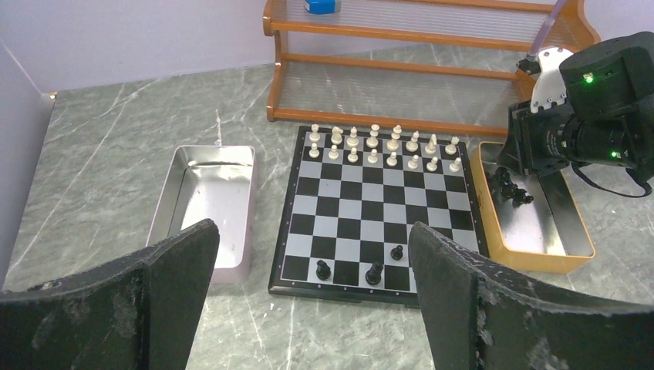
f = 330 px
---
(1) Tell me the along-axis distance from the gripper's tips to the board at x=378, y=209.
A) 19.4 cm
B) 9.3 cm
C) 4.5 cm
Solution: A
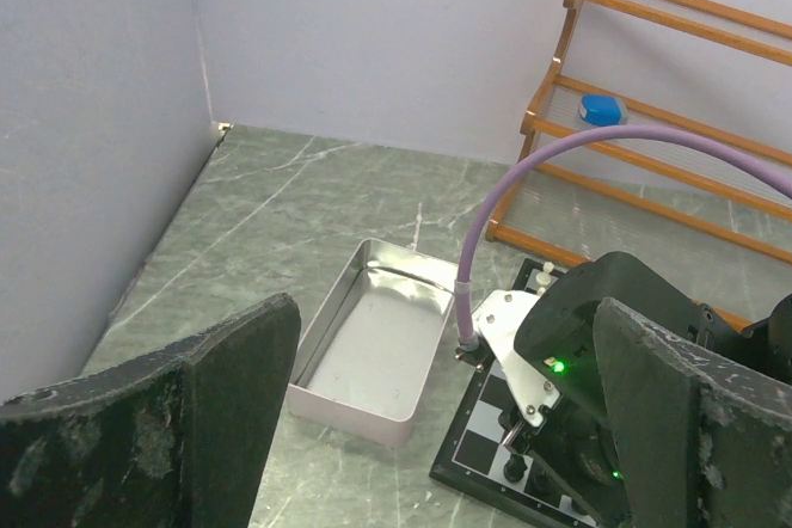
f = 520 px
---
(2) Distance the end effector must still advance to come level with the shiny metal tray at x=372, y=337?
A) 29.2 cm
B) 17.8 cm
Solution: B
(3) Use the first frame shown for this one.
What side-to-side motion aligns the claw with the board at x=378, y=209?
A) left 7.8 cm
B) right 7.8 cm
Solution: B
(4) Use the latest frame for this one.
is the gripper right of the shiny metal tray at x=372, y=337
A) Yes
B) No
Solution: A
